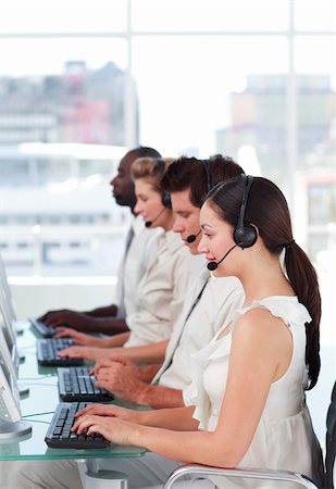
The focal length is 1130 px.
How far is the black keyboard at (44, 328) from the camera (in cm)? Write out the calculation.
Opposite edges: (29, 321), (55, 335)
Physical size ~ 11.4 cm
Size in the image = sqrt((55 - 29)**2 + (335 - 321)**2) = 30 px
Depth = focal length * physical size / size in the image = 1130 * 11.4 / 30 = 429.4 cm
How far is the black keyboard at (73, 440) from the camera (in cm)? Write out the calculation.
Opposite edges: (45, 442), (108, 442)
Physical size ~ 13.2 cm
Size in the image = 108 - 45 = 63 px
Depth = focal length * physical size / size in the image = 1130 * 13.2 / 63 = 236.8 cm
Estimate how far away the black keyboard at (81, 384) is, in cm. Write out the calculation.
Opposite edges: (58, 395), (112, 396)
Physical size ~ 14.3 cm
Size in the image = sqrt((112 - 58)**2 + (396 - 395)**2) = 54 px
Depth = focal length * physical size / size in the image = 1130 * 14.3 / 54 = 299.2 cm
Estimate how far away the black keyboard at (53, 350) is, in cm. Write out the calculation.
Opposite edges: (37, 361), (83, 360)
Physical size ~ 15.1 cm
Size in the image = sqrt((83 - 37)**2 + (361 - 360)**2) = 46 px
Depth = focal length * physical size / size in the image = 1130 * 15.1 / 46 = 370.9 cm
